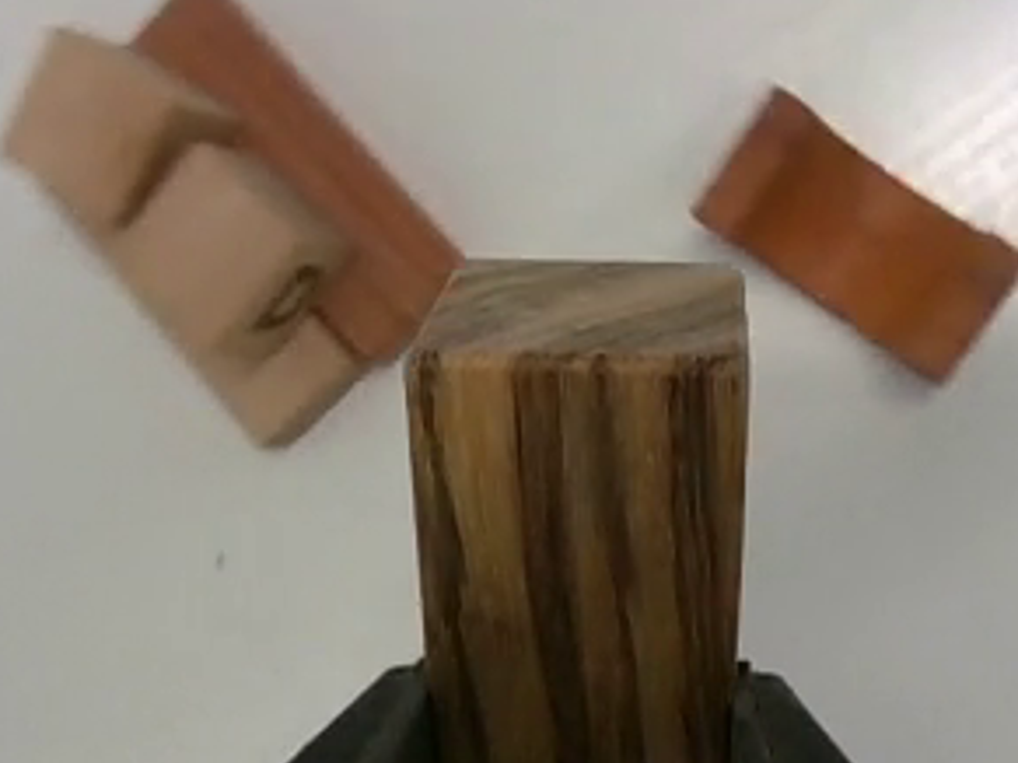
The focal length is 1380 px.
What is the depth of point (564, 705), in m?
0.133
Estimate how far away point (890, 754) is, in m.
0.304
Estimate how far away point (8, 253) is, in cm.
32.9
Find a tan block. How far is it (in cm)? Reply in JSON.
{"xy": [99, 127], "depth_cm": 27.3}
